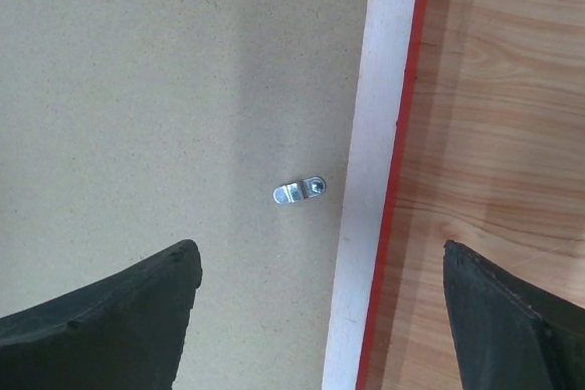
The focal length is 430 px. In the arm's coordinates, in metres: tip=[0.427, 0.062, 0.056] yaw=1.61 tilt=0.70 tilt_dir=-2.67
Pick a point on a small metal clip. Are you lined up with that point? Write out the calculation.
Small metal clip: pixel (291, 192)
Spot straight below the gripper: (336, 232)
Offset right in the image: about -0.023 m
Offset up in the image: about 0.013 m
Image right, in the arm's axes = (cos(yaw), sin(yaw)) = (cos(1.61), sin(1.61)) = (-0.039, 0.999)
Image up, in the arm's axes = (-sin(yaw), cos(yaw)) = (-0.999, -0.039)
Move = offset right * image right + offset up * image up = -0.023 * (-0.039, 0.999) + 0.013 * (-0.999, -0.039) = (-0.012, -0.023) m
Goal = tip + move = (0.427, 0.062) + (-0.012, -0.023) = (0.415, 0.039) m
Distance to move = sqrt((-0.012)^2 + (-0.023)^2) = 0.026 m
Lined up (within 0.02 m)? 0.026 >= 0.02, so no
